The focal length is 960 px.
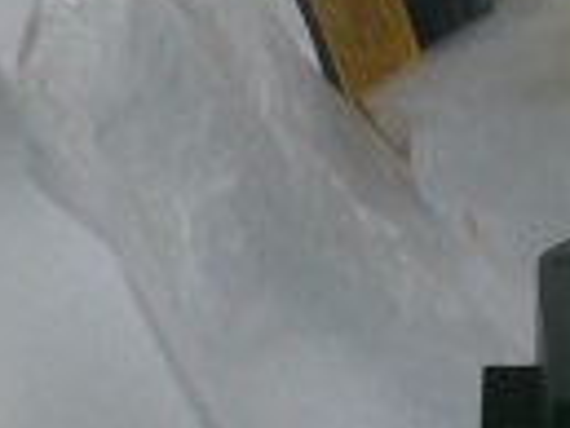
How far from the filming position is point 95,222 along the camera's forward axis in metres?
0.297

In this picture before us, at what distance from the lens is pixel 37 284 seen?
0.295 metres

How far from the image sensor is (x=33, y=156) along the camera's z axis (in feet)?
1.111

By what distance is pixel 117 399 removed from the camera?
256 millimetres

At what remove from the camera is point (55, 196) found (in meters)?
0.320

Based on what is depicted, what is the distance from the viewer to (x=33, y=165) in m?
0.334

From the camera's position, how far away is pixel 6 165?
33.8cm

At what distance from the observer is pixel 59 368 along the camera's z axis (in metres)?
0.270

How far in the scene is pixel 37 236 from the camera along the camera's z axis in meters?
0.309
